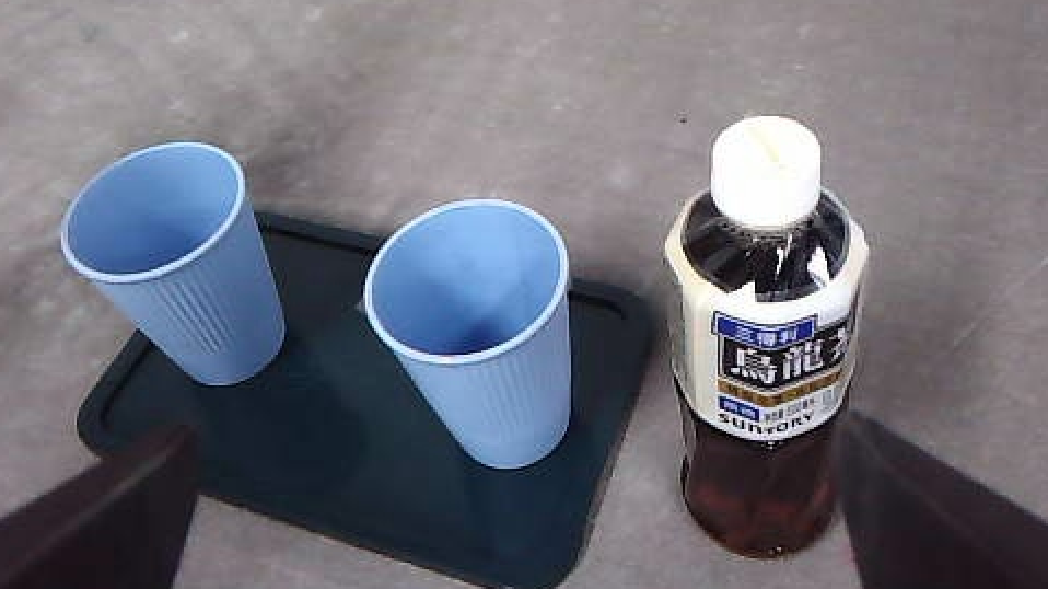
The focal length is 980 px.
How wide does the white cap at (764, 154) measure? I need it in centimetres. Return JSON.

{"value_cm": 3.0}

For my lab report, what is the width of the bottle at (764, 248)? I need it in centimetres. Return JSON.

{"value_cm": 5.7}

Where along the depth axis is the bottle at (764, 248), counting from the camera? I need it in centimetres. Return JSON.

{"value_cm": 28.9}

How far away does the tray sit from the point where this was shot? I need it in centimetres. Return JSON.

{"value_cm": 47.1}

